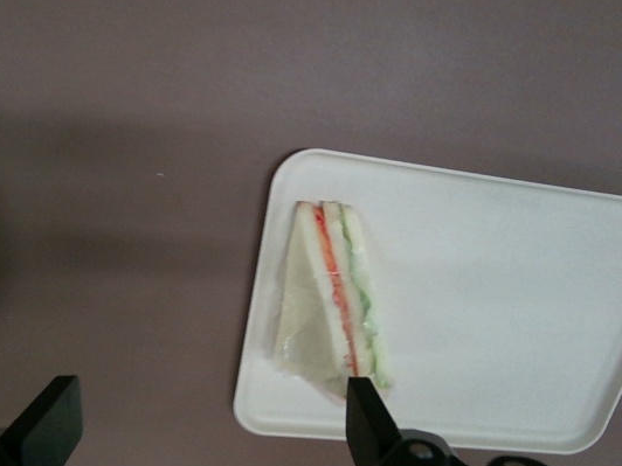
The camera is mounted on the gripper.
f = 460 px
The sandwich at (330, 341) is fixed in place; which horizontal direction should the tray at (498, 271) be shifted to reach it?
left
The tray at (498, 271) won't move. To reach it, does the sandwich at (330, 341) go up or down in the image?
up
